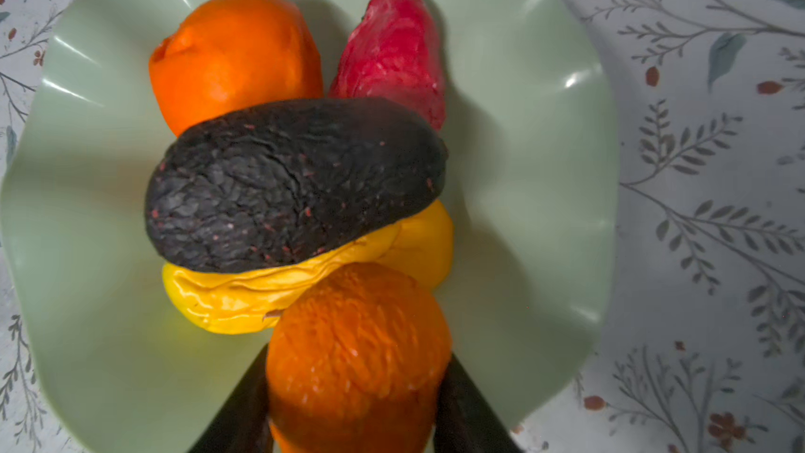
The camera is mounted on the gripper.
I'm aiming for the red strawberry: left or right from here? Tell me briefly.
right

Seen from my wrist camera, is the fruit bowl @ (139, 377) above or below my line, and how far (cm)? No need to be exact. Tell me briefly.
Shift 3 centimeters down to line up.

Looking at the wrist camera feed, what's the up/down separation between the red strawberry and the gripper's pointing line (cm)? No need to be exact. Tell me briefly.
Estimate: 7 centimeters up.

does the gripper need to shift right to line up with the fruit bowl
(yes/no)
no

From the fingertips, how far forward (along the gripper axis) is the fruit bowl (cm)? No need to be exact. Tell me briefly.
2 centimeters forward.

